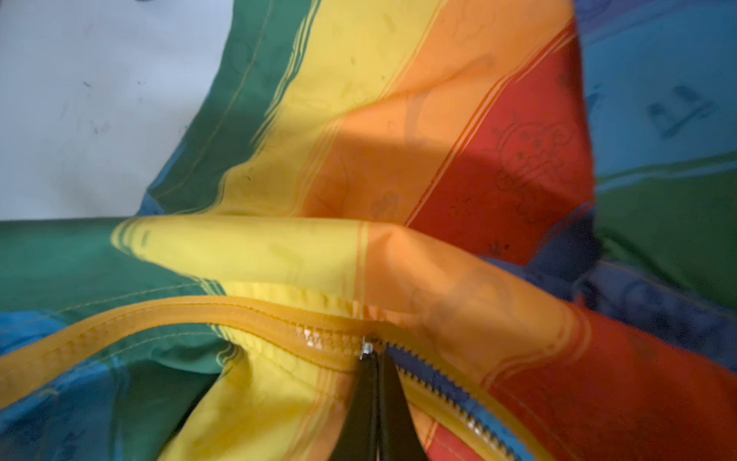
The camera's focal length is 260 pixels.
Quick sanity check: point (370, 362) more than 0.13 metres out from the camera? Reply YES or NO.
NO.
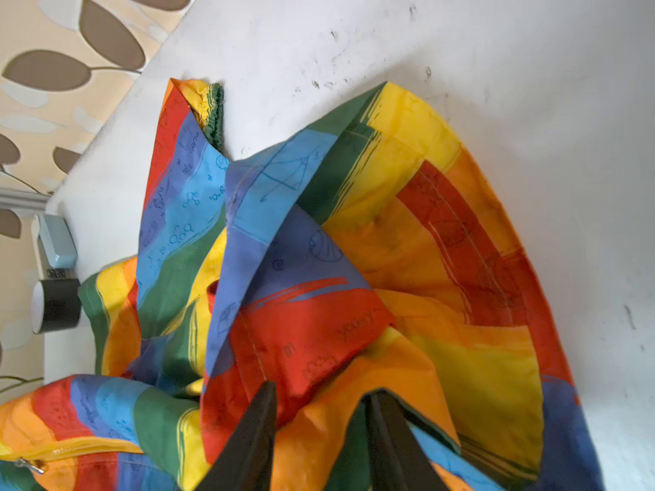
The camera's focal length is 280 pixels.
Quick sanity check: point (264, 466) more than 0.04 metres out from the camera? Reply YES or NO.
YES.
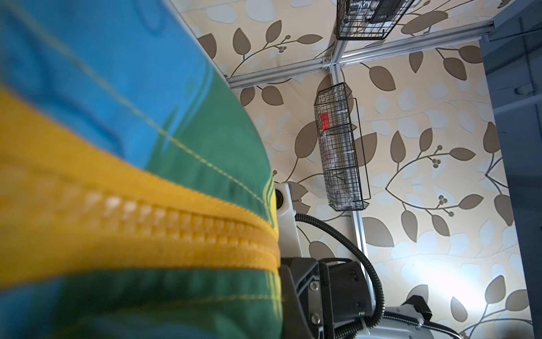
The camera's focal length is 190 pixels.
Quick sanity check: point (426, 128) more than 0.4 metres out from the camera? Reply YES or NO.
YES.
